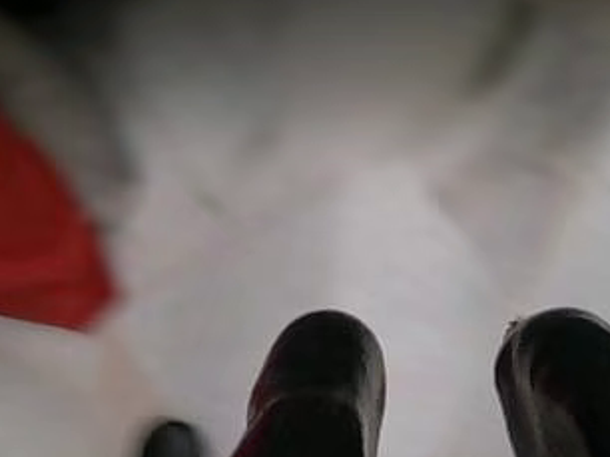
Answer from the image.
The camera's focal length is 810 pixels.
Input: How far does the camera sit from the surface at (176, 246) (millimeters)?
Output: ~713 mm
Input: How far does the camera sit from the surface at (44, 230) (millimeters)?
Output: ~635 mm
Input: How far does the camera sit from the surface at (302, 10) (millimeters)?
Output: ~794 mm
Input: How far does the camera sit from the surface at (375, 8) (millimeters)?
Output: ~769 mm
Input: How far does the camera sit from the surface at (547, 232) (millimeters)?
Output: ~618 mm
